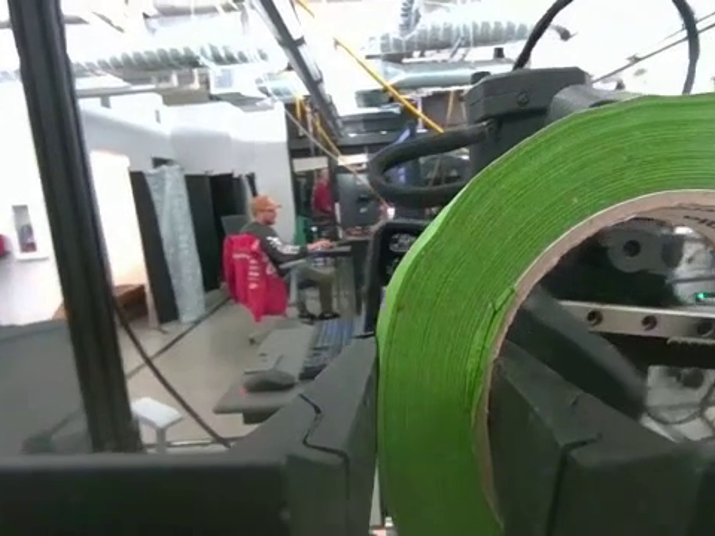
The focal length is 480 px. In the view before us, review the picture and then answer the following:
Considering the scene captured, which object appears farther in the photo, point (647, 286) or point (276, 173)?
point (276, 173)

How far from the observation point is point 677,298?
0.565 feet

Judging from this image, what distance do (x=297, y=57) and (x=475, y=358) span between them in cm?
383.5

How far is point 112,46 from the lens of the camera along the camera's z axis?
392.4cm

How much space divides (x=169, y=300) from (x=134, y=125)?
1.928 metres

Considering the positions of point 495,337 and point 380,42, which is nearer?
point 495,337

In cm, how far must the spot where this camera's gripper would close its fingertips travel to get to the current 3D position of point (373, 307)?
6.0

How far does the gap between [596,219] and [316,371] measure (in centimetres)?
115.1

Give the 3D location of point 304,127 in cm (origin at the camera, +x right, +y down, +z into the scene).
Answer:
(-57.0, -154.1, 531.1)

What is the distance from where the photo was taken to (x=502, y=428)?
0.264 feet

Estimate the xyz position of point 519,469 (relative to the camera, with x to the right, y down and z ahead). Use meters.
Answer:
(0.026, 0.032, 0.074)

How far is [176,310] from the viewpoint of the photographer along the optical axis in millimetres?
5370

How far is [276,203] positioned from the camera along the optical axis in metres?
5.420

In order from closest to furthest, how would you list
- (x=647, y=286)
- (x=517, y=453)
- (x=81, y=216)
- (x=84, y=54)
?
(x=517, y=453) < (x=647, y=286) < (x=81, y=216) < (x=84, y=54)

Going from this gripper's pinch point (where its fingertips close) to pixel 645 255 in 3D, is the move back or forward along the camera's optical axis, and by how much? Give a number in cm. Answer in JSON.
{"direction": "forward", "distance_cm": 6.6}

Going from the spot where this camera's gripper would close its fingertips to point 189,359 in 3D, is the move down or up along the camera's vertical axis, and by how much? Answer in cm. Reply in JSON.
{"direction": "down", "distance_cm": 75.9}

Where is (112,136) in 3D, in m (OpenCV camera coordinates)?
(-2.584, -1.394, 5.200)

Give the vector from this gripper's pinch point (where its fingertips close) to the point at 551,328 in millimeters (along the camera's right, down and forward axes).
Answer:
(31, -5, 5)

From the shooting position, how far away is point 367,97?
4897 millimetres

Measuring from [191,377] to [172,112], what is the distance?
3.195 m

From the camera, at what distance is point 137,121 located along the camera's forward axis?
17.478 feet

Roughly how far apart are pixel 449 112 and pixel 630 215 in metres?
4.925

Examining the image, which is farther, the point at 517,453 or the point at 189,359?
the point at 189,359

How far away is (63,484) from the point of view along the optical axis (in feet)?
0.118

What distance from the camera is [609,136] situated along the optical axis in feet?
0.286

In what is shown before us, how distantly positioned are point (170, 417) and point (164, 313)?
4040mm

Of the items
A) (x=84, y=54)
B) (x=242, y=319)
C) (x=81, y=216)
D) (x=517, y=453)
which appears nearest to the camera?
(x=517, y=453)
